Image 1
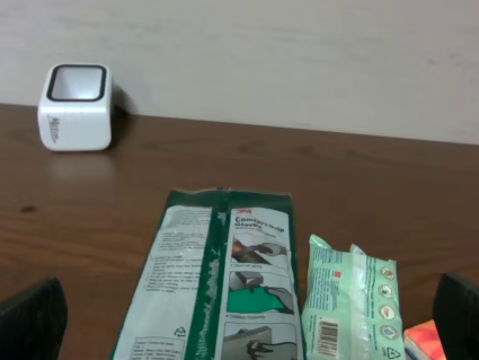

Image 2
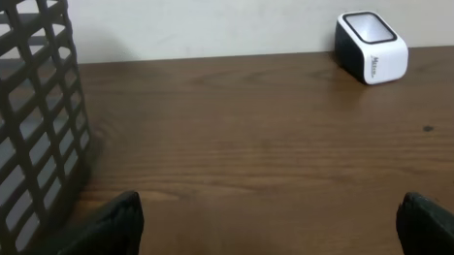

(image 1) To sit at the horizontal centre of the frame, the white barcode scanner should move right.
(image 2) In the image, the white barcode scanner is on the right.
